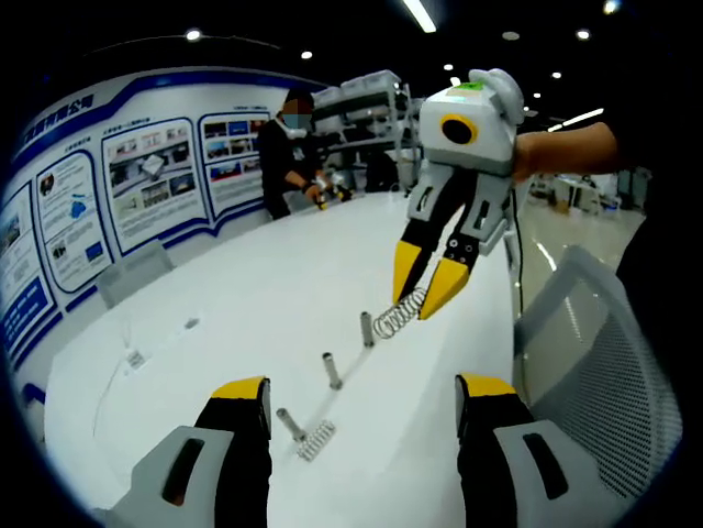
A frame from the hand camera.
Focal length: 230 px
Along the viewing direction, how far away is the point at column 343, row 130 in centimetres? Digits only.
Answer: 215
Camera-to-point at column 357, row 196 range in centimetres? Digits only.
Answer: 174
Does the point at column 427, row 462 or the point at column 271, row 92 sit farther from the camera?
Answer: point at column 271, row 92
